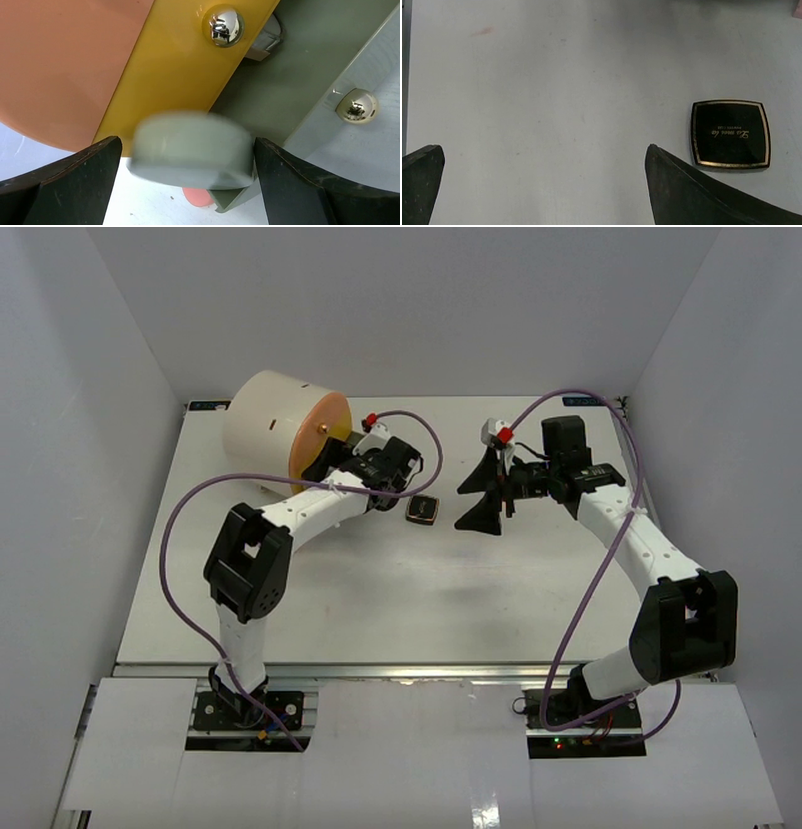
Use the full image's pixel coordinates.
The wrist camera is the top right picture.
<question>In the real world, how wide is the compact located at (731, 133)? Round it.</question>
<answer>7 cm</answer>
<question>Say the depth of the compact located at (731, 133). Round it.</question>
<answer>32 cm</answer>
